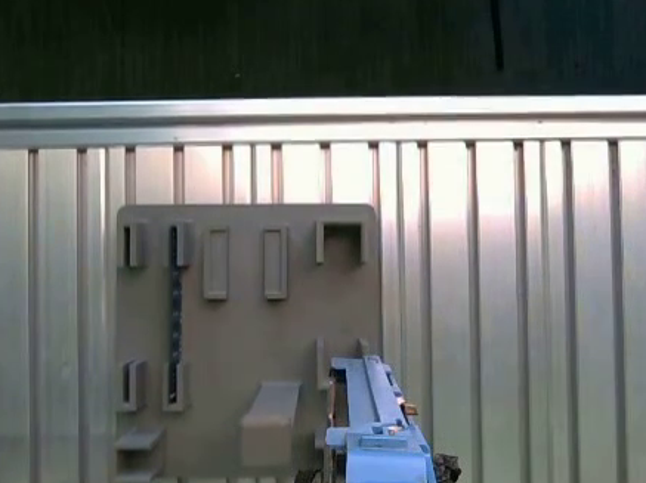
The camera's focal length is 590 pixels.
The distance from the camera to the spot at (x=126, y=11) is 1309 millimetres.
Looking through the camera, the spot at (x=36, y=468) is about 469 millimetres away.
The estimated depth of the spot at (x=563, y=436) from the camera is 465 millimetres.
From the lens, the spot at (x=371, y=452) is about 133 millimetres away.
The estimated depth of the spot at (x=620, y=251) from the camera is 471 millimetres.
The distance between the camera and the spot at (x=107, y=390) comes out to 470 millimetres.
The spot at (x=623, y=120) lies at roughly 476 millimetres from the camera.
